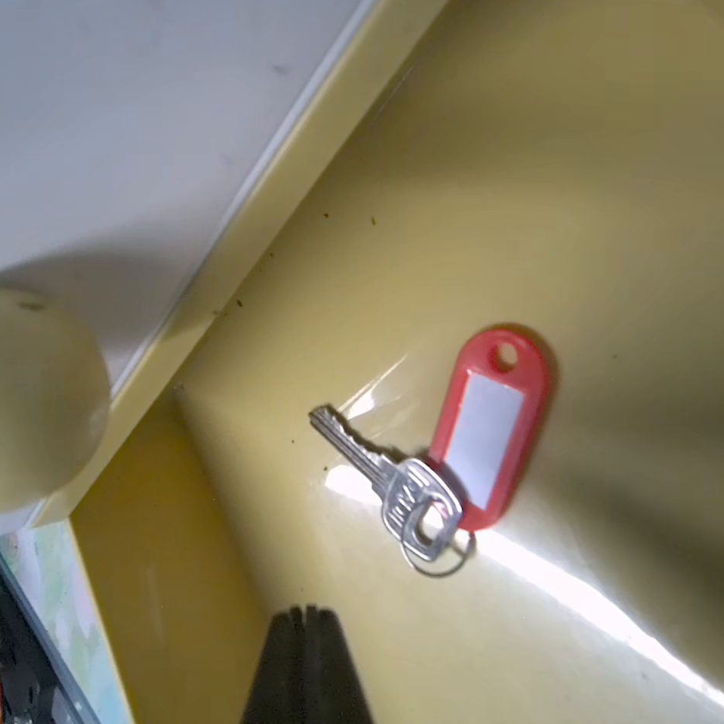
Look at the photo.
the red plastic key tag estimated length ... 4 cm
3D dist the silver key at (410, 487) to the red plastic key tag at (497, 382) ... 4 cm
the silver key at (410, 487) camera distance ... 14 cm
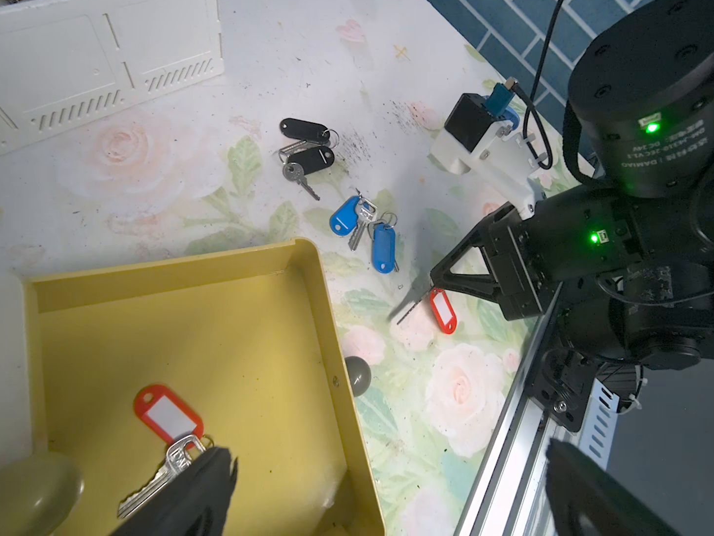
the red-tagged key at (160, 409) estimated length ... 4 cm
3D dist the red-tagged key at (160, 409) to the blue tag at (384, 233) ... 22 cm
the blue tag at (384, 233) camera distance ... 33 cm
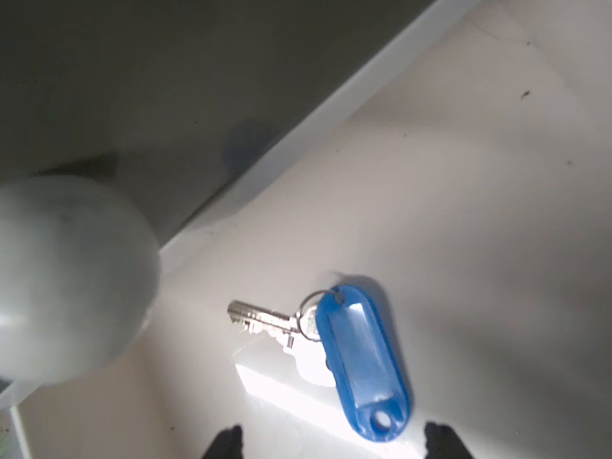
the blue tag camera distance ... 14 cm
